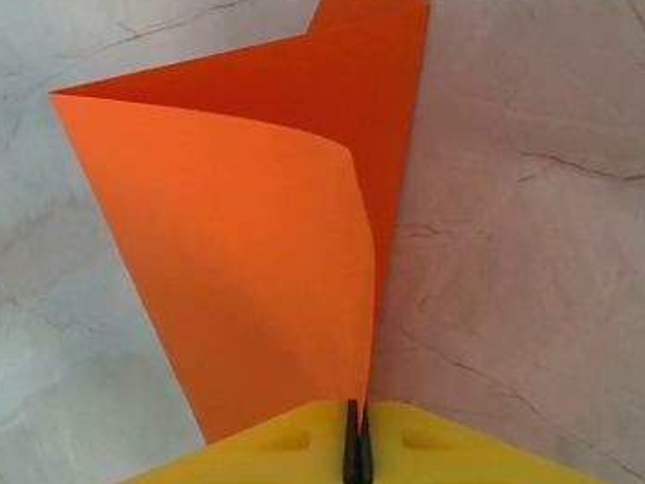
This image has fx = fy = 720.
* **the spot at column 515, row 213 camera distance:** 5 inches
* **direct distance the spot at column 579, row 477–the spot at column 136, row 41:** 6 inches
* **the spot at column 579, row 477 camera range:** 3 inches
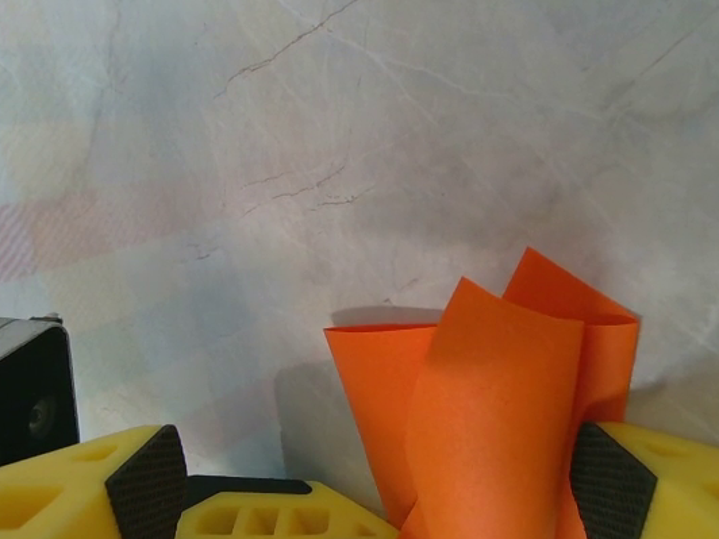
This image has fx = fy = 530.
* **the spot at column 272, row 192 camera distance:** 5 inches
* **direct distance the spot at column 272, row 192–the spot at column 177, row 255:** 3 inches
* **the spot at column 97, row 243 camera range:** 10 inches
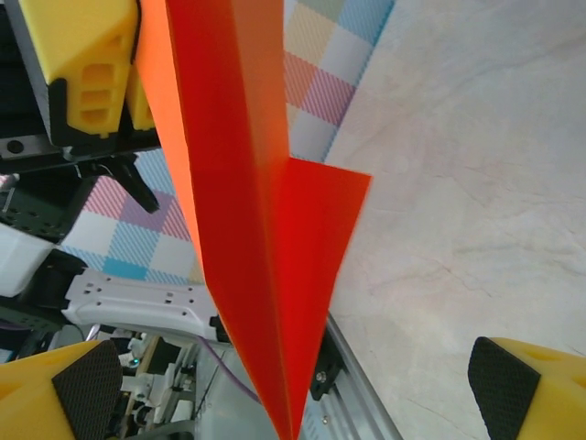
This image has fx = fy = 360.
* **the spot at column 175, row 49 camera distance:** 3 inches
* **direct distance the spot at column 29, row 247–the spot at column 472, row 140:** 17 inches
* **the spot at column 313, row 306 camera range:** 4 inches
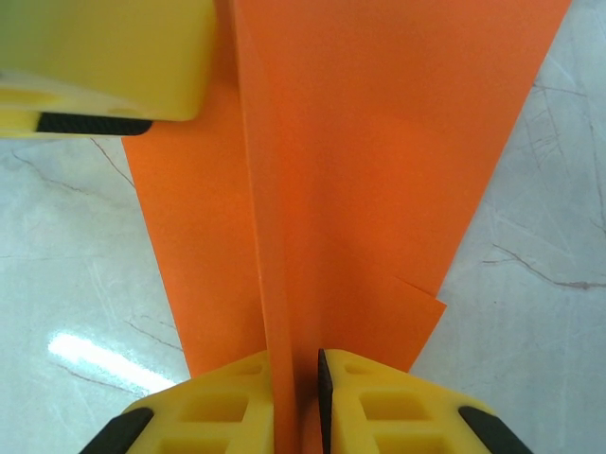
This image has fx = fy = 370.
* **the spot at column 444, row 158 camera distance:** 4 inches
* **direct distance the spot at column 73, row 367–the spot at column 434, row 193:** 4 inches
* **the spot at column 51, row 432 camera range:** 4 inches
